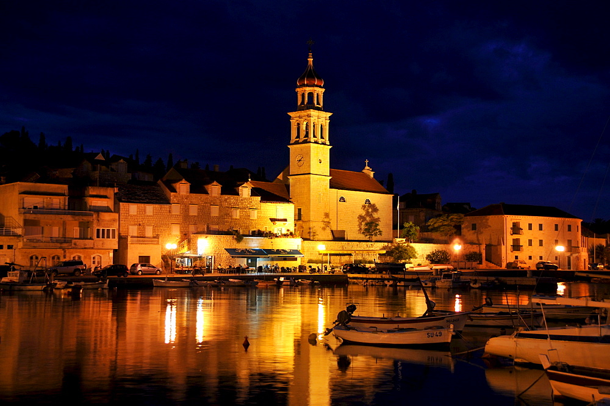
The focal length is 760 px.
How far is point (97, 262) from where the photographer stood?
69125mm

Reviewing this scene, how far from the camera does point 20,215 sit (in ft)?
213

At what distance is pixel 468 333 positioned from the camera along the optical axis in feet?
111

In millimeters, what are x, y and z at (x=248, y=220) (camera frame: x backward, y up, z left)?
(-79938, -1798, 5938)

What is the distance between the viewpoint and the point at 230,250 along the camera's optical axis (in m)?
76.1

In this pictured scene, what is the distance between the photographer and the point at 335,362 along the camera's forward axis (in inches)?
1050

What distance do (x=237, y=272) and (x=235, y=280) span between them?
249 inches

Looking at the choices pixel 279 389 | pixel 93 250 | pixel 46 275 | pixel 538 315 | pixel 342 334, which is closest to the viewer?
pixel 279 389

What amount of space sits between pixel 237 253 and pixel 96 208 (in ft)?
48.9

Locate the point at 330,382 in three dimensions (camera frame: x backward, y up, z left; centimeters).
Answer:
(-2322, -548, -79)

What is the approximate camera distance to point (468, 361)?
1068 inches

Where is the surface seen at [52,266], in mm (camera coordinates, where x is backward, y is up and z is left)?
(-64625, -5398, 21513)

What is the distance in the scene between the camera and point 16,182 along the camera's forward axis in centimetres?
6569

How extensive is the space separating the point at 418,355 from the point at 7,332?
1780 centimetres

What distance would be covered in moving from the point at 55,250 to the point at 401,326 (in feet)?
144

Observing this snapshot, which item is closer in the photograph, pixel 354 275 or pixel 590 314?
pixel 590 314

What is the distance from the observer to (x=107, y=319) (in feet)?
126

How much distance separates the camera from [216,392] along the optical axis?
21.6 meters

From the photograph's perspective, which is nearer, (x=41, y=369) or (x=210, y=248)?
(x=41, y=369)

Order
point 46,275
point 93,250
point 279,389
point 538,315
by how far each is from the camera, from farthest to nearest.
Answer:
point 93,250
point 46,275
point 538,315
point 279,389

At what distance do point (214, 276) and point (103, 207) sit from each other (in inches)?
483

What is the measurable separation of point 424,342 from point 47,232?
46.4 m
